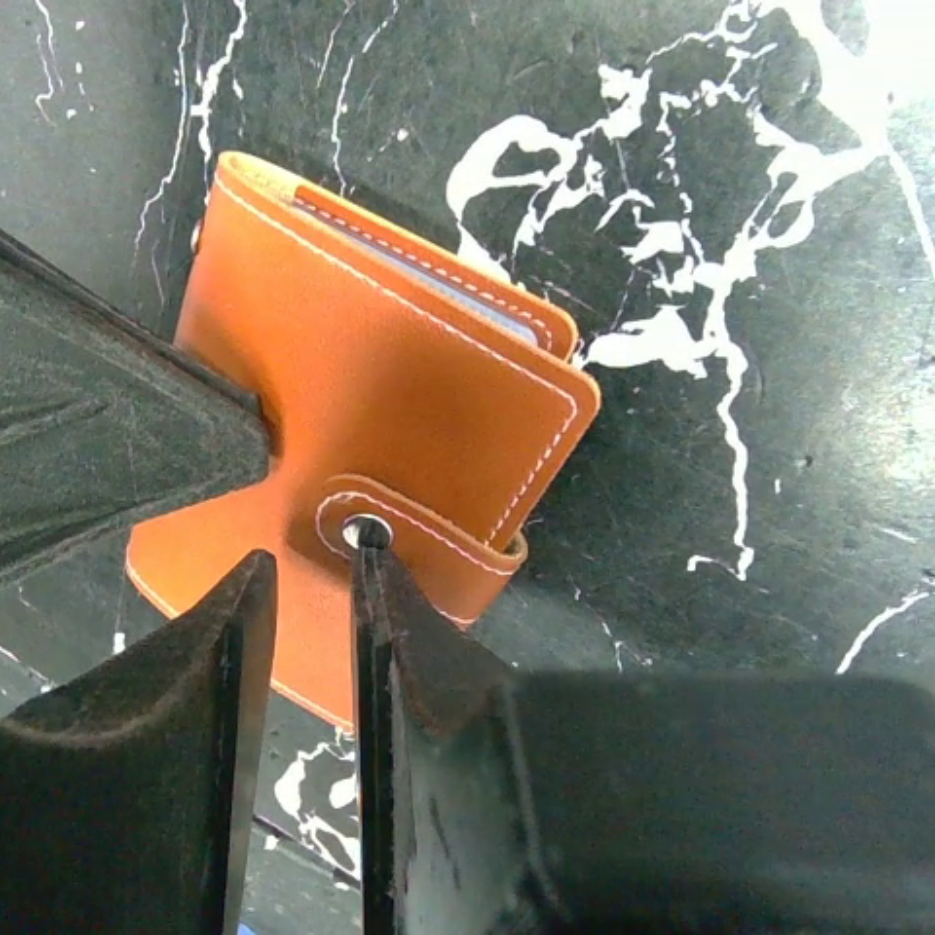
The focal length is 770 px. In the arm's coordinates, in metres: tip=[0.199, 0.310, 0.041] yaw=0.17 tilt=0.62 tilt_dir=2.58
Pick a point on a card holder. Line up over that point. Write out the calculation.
Card holder: at (423, 398)
Spot straight below the gripper: (324, 549)
Error right in the picture ≈ 0.018 m
Error up in the picture ≈ 0.034 m
Picture right, in the arm's axes = (cos(yaw), sin(yaw)) = (cos(0.17), sin(0.17)) = (0.986, 0.169)
Picture up, in the arm's axes = (-sin(yaw), cos(yaw)) = (-0.169, 0.986)
Move = error right × picture right + error up × picture up = 0.018 × (0.986, 0.169) + 0.034 × (-0.169, 0.986) = (0.012, 0.037) m
Goal = tip + move = (0.199, 0.310) + (0.012, 0.037) = (0.211, 0.347) m
Distance to move = √(0.012² + 0.037²) = 0.039 m
Lined up to begin with (within 0.02 m)? 0.039 ≥ 0.02, so no
